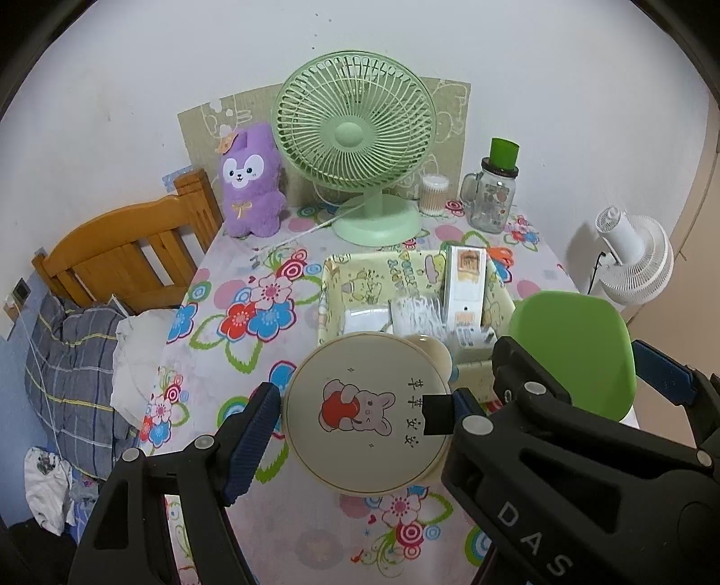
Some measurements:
- What's the depth of the surface at <415, 542> in this frame (cm)?
- 19.8 cm from the camera.
- How far off is the green fan at <356, 135> from whoever took this picture (cm)?
- I'd estimate 28.3 cm.
- Which object has the greater depth, the round cream lid at <367, 410> or the surface at <388, 194>?
- The surface at <388, 194>, I'd say.
- Could you estimate how much farther the surface at <525, 102> is from the camera than the surface at <473, 305> (cm)?
- Looks like 8.0 cm.
